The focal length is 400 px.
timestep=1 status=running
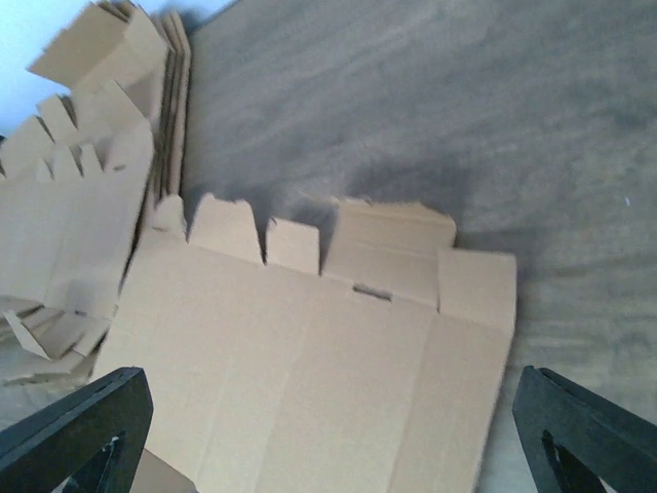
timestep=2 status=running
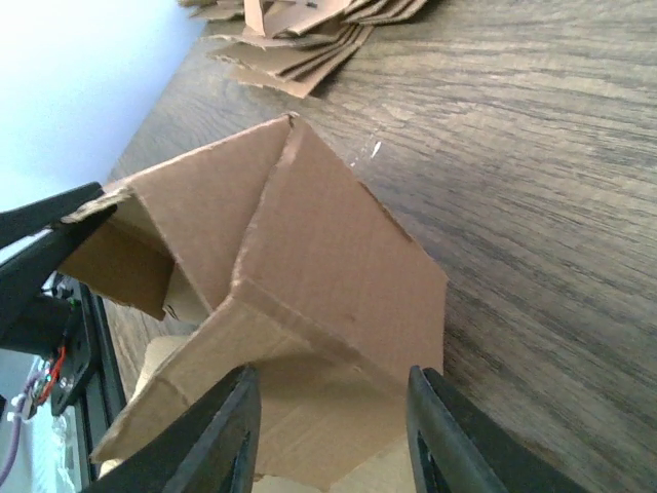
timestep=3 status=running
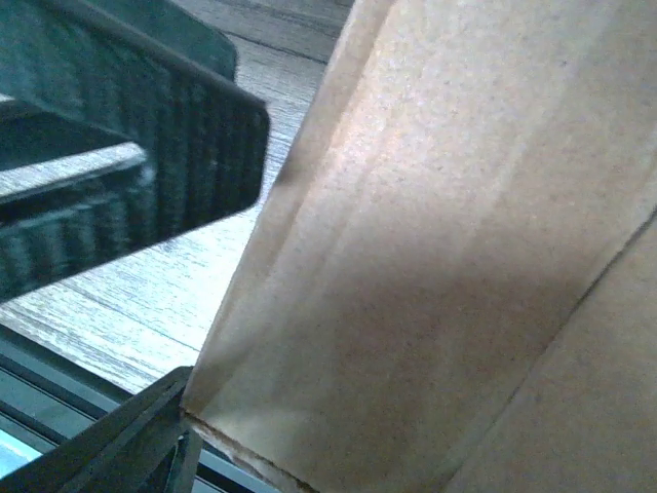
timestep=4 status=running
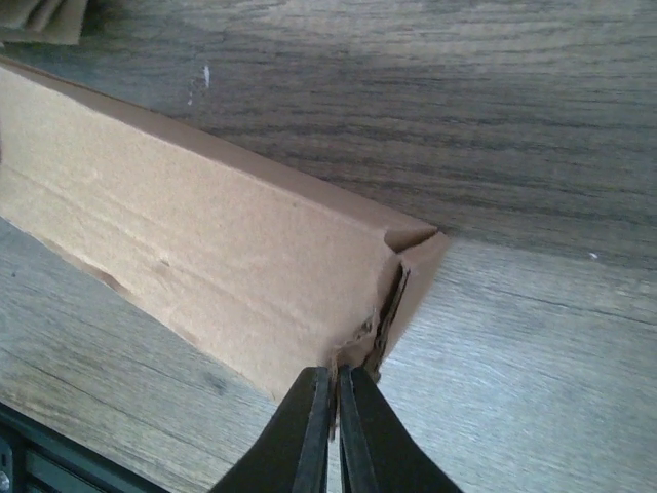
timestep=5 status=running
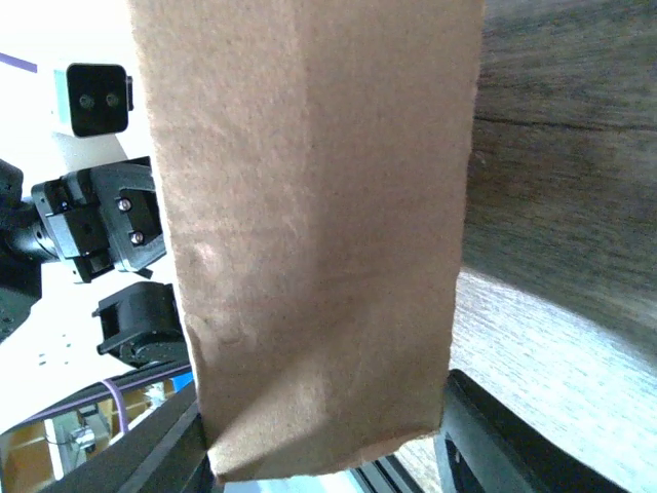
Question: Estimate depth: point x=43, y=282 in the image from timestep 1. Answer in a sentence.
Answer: The depth is 51.6 centimeters.

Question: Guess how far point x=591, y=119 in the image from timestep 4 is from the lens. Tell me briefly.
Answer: 15.0 centimeters or so.

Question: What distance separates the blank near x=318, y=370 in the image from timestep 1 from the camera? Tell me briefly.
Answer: Somewhere near 27.4 centimeters.

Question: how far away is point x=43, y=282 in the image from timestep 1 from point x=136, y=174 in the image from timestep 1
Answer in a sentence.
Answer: I get 22.9 centimeters.

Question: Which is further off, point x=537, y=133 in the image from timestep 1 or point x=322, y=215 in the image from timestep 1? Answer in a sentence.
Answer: Point x=322, y=215 in the image from timestep 1 lies farther out.

